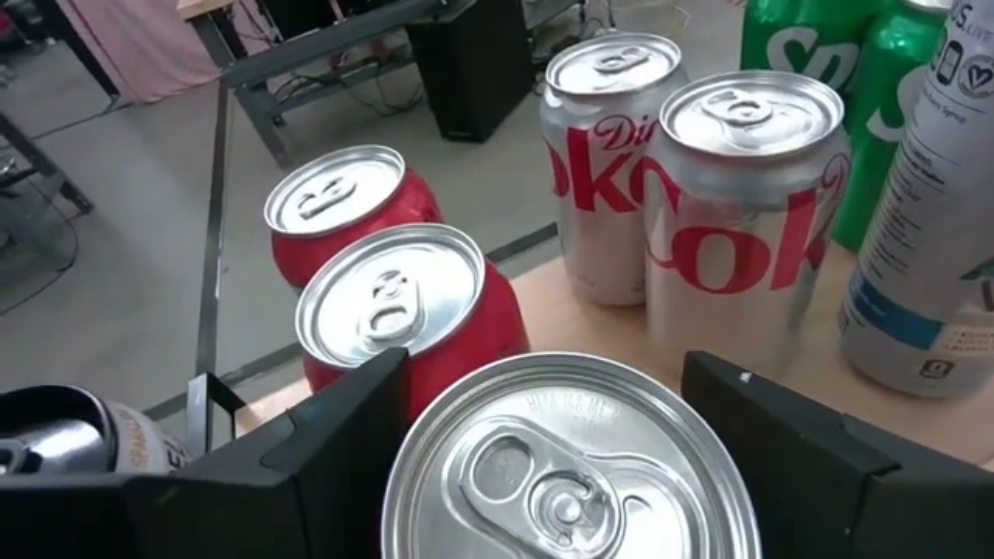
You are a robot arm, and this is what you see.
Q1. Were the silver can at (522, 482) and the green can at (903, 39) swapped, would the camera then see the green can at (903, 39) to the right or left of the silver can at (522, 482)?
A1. left

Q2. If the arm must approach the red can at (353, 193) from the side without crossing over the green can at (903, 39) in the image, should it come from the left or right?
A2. left

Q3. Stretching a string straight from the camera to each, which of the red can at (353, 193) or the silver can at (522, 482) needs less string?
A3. the silver can

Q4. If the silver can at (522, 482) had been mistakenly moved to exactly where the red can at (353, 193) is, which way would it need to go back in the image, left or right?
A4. right

